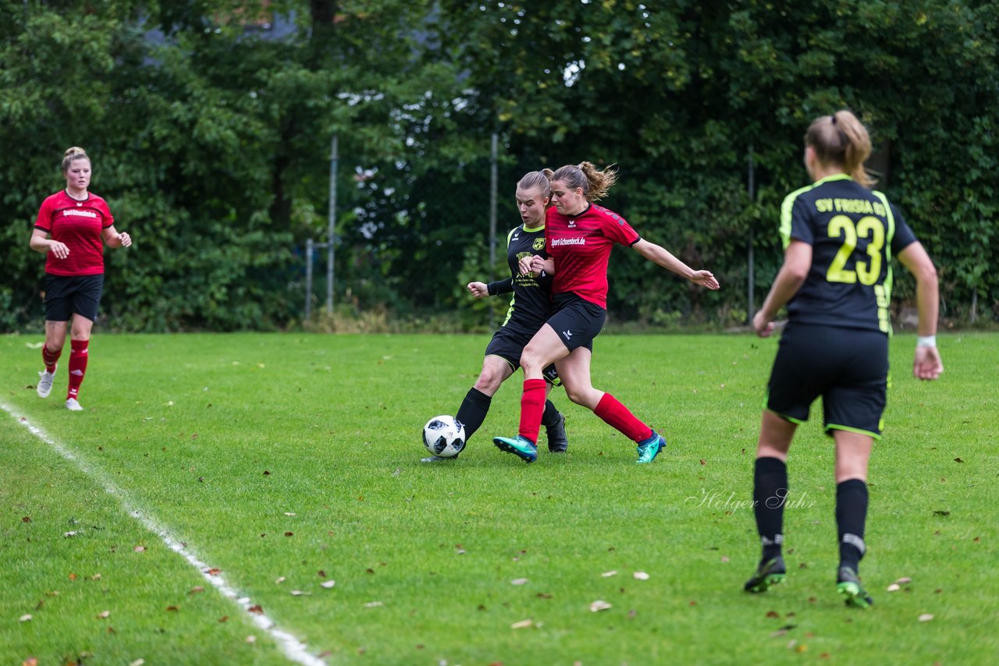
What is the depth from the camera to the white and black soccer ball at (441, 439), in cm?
1524.2
